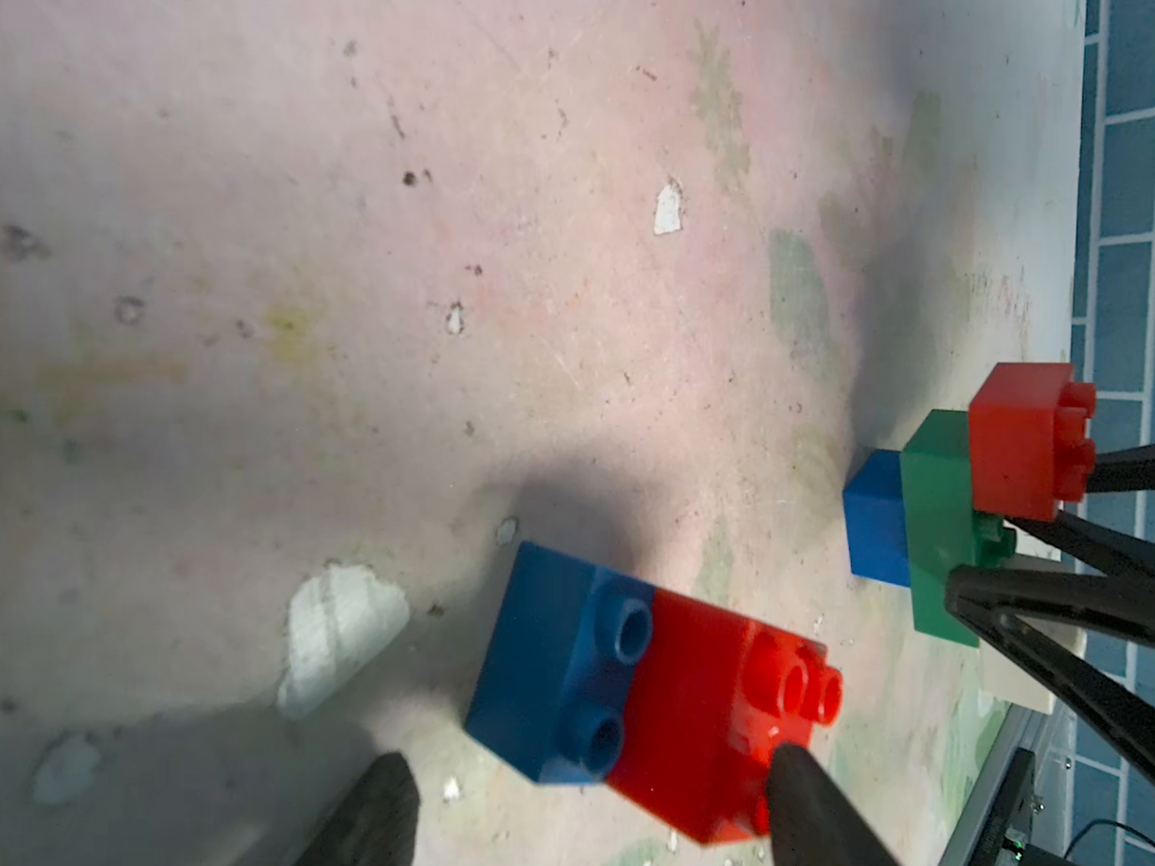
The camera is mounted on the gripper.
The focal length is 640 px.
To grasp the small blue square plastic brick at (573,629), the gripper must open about twenty-three millimetres.
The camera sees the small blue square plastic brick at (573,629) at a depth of ninety-two millimetres.
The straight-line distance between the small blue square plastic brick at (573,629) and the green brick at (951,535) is one hundred forty-three millimetres.
